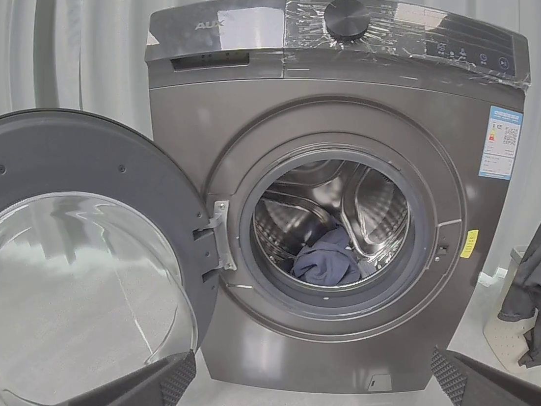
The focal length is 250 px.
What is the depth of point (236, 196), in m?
0.393
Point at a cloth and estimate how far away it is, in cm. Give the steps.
Location: (326, 264)
Edges: (315, 242), (330, 286)
Size in pixels = sqrt((330 - 315)^2 + (286 - 242)^2) = 46 px
Physical size ≈ 10.5 cm
Distance from the camera = focal length * physical size / size in pixels = 250 * 10.5 / 46 = 57.1 cm
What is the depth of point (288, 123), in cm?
34.5
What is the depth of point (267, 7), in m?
0.269
